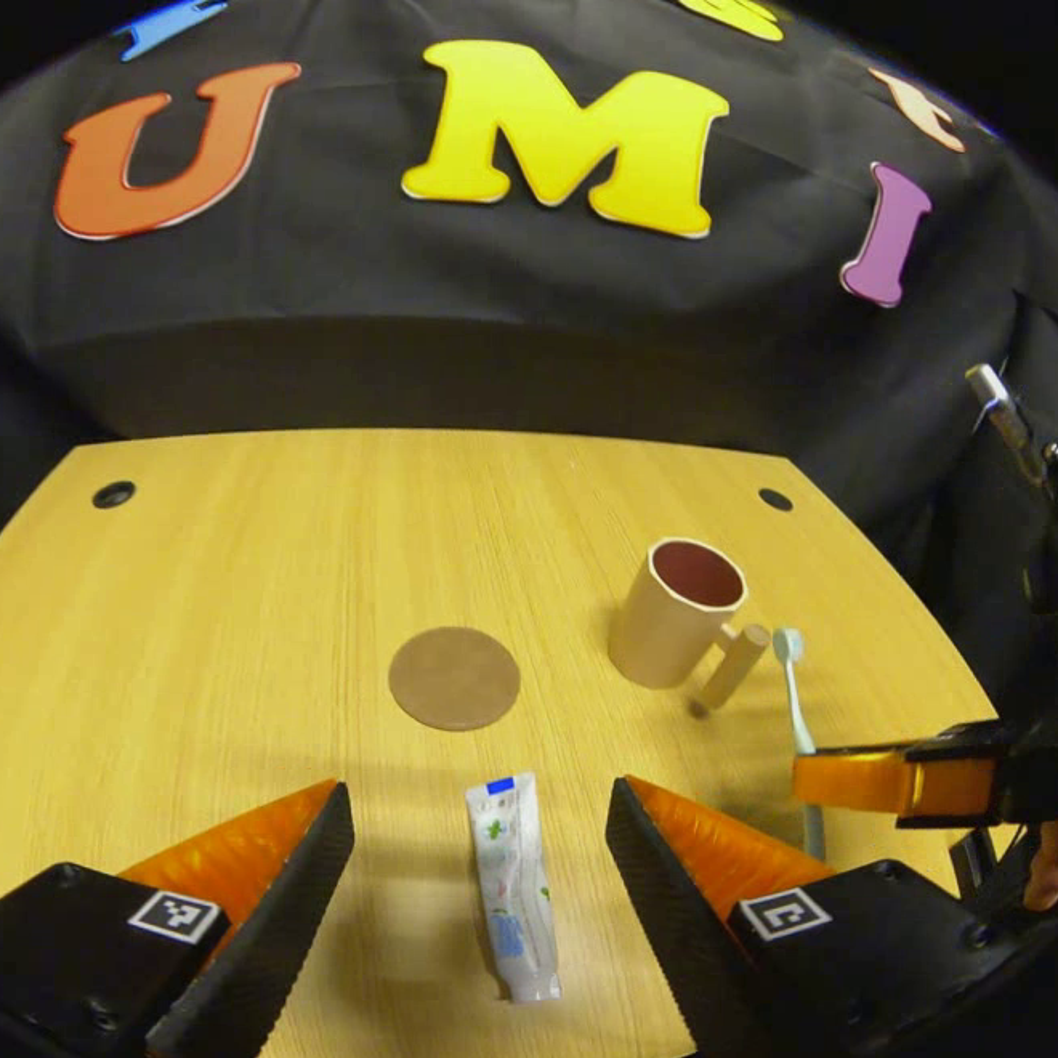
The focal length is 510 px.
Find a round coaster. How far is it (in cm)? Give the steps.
Location: (451, 667)
Edges: (390, 678), (518, 678)
Size in the image = 518 - 390 = 128 px
Actual size ~ 8.8 cm
Depth = focal length * actual size / size in the image = 510 * 8.8 / 128 = 35.1 cm
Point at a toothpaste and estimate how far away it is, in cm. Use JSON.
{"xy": [523, 972], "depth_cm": 18.6}
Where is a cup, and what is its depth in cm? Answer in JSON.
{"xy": [658, 651], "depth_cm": 32.7}
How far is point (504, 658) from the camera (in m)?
0.364
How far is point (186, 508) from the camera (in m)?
0.459
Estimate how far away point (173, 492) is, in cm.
47.9
